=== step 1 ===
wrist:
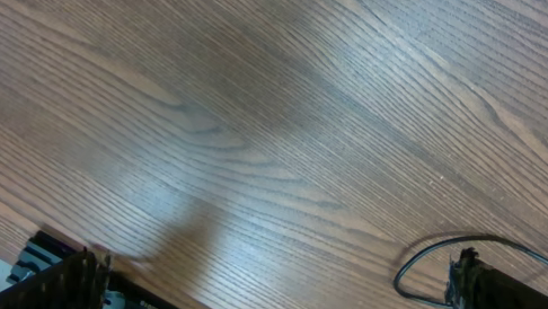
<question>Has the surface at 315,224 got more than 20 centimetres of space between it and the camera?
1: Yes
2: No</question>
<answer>1</answer>
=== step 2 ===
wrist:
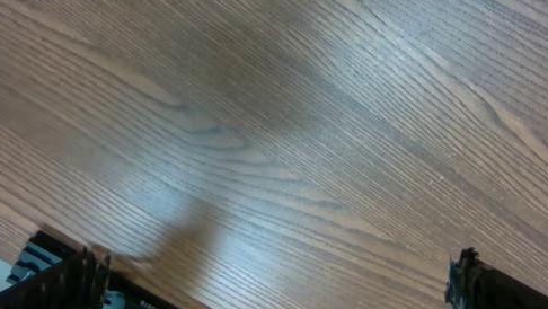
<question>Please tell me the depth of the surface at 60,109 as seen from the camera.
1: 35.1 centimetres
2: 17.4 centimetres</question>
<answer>1</answer>
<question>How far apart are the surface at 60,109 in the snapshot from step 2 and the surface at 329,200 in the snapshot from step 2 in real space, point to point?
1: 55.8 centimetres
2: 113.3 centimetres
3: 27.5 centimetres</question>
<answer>3</answer>
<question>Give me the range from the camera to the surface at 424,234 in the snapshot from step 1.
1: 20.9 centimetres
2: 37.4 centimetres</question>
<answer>2</answer>
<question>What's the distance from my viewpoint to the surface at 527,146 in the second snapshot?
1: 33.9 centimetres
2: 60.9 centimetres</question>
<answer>1</answer>
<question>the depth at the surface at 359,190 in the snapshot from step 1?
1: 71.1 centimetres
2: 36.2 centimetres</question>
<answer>2</answer>
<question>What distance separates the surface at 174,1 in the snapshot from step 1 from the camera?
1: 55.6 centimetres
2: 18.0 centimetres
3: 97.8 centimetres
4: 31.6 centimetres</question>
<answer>4</answer>
